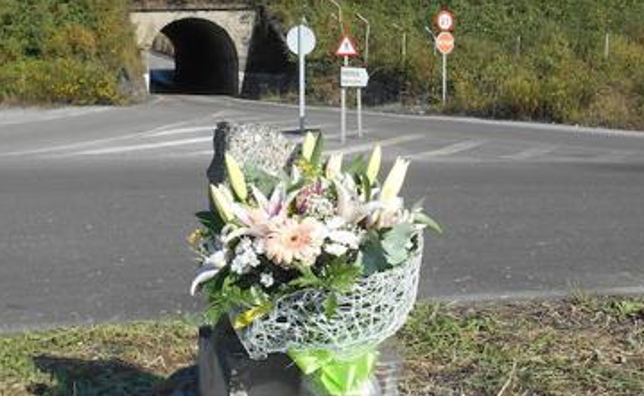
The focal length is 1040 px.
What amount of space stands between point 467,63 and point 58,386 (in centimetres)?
2814

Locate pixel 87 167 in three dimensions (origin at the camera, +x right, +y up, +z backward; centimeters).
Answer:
(-341, 44, -1500)

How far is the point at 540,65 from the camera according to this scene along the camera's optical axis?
3038 cm

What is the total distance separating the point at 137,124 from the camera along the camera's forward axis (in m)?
22.9

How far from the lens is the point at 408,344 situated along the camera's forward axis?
5.17m

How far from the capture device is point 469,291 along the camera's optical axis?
6.97 meters

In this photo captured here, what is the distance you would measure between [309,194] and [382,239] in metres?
0.28

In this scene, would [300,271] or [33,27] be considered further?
[33,27]

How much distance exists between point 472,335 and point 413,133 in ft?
54.5

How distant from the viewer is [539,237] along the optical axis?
9.29 metres

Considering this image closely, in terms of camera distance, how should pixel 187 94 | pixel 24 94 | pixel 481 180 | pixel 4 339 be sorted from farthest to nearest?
pixel 187 94 > pixel 24 94 > pixel 481 180 > pixel 4 339

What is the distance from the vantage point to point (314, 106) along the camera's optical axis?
3209 centimetres

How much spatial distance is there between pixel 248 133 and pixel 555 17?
33.2m

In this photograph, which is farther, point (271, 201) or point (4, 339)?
point (4, 339)

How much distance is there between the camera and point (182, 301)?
6638mm

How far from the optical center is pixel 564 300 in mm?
6344

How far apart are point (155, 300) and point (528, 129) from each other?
1724 cm

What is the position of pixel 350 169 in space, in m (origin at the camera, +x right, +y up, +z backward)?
(0.10, 0.10, -3.70)

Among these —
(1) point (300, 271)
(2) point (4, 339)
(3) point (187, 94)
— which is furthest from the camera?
(3) point (187, 94)

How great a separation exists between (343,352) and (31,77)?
27.5 m

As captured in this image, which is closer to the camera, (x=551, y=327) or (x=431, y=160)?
(x=551, y=327)

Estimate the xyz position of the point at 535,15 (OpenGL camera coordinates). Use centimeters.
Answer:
(724, 622, -3570)

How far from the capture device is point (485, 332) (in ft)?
17.7
